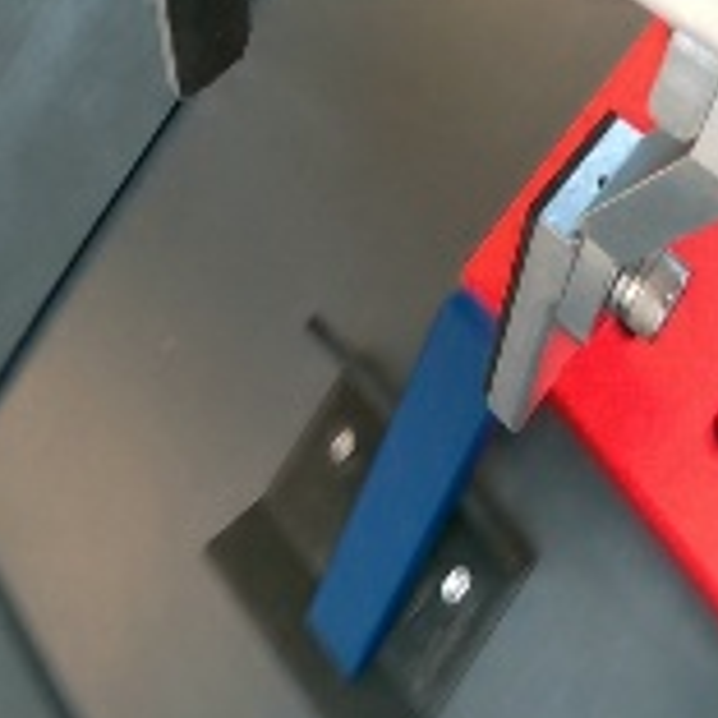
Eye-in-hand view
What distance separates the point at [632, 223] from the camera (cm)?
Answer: It's 11.0cm away.
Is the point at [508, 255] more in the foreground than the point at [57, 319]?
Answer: Yes
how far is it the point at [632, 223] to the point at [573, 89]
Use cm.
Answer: Looks like 28.8cm.
